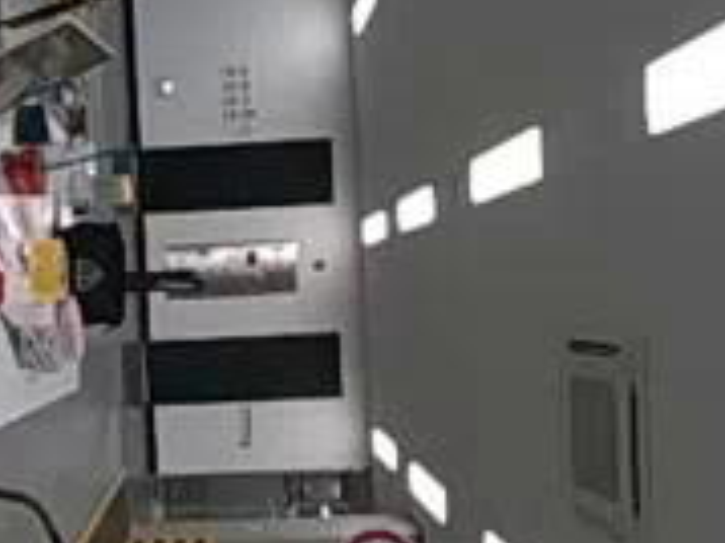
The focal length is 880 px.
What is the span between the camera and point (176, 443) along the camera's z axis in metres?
8.034

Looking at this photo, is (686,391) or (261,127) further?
(261,127)

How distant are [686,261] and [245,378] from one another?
17.744 ft

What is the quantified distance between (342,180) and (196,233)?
144.1 cm

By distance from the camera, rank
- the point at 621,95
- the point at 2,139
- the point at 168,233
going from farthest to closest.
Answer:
the point at 168,233 → the point at 621,95 → the point at 2,139

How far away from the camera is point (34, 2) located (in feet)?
14.278

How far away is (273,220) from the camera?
831.3 cm

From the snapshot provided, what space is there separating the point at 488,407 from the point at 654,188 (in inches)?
79.25

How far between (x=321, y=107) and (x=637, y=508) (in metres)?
5.471

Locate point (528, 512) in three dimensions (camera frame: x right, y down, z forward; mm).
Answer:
(818, 1229, 4633)

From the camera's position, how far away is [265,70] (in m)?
8.223

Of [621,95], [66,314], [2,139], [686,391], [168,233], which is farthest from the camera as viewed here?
[168,233]

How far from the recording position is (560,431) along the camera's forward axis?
4303mm

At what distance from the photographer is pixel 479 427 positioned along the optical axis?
535.6 cm

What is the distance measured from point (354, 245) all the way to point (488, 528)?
3745 millimetres

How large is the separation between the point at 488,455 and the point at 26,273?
409.4 cm

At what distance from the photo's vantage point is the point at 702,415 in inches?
127.23

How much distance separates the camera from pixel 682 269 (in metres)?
3.360

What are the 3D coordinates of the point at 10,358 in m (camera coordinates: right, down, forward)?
(-0.559, 0.137, 1.325)

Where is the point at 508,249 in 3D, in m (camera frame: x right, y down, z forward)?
(0.748, -0.110, 4.984)

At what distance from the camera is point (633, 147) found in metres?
3.707

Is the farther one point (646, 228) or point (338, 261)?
point (338, 261)

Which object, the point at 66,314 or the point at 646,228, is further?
the point at 646,228
